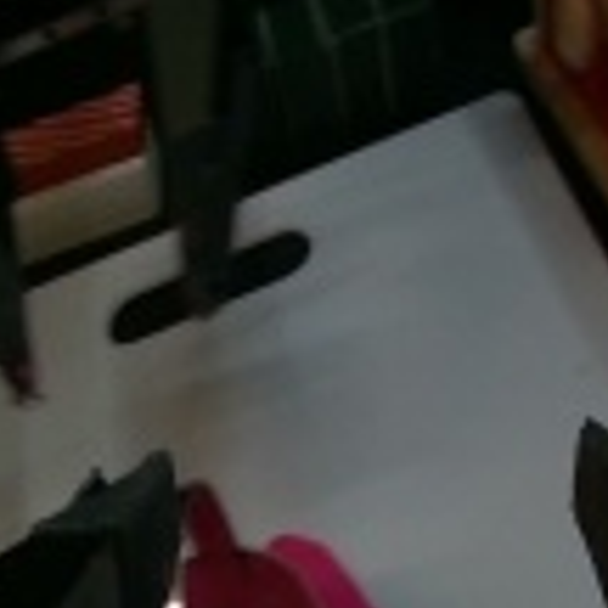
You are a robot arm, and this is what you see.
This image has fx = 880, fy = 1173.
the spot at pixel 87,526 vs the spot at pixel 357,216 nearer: The spot at pixel 87,526
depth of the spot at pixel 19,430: 12.6 inches
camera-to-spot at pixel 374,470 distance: 10.8 inches
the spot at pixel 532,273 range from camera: 12.0 inches
